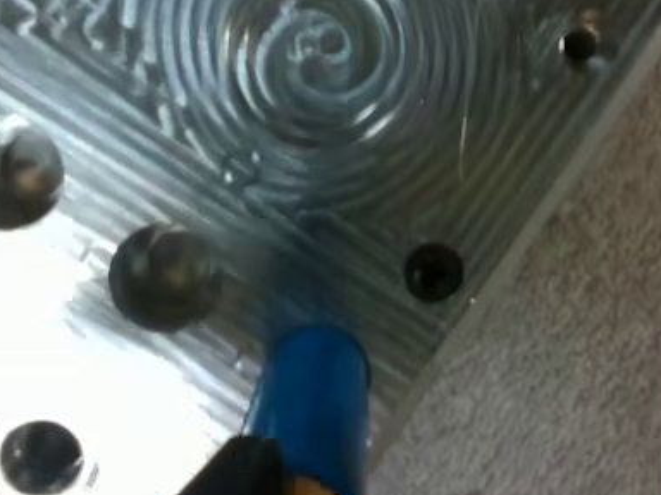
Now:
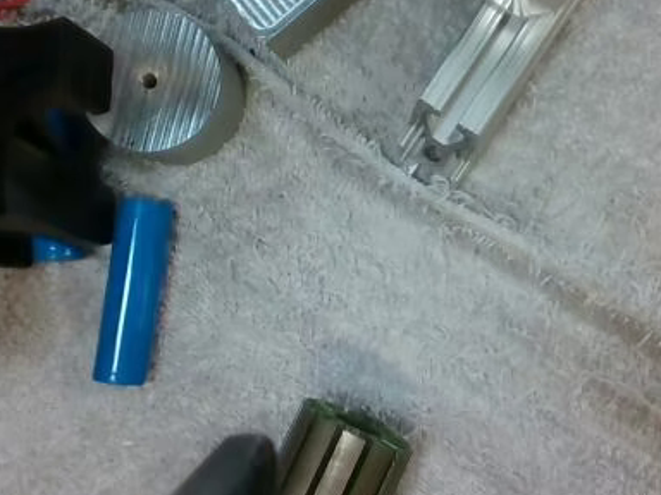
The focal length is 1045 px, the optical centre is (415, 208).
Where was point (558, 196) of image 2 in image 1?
out of view
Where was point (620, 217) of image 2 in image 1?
out of view
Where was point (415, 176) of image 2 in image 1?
out of view
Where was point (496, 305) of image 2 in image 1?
out of view
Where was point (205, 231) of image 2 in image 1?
out of view
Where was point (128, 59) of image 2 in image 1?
out of view
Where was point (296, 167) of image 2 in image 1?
out of view
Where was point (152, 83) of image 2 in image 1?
out of view
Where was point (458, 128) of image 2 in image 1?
out of view
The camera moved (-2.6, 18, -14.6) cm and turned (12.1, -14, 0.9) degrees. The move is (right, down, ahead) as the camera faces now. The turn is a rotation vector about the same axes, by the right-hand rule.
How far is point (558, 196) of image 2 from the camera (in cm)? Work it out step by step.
In image 1: out of view, so can't triangulate
Estimated depth ≈ 35.7 cm
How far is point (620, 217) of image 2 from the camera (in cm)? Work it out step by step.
In image 1: out of view, so can't triangulate
Estimated depth ≈ 35.4 cm
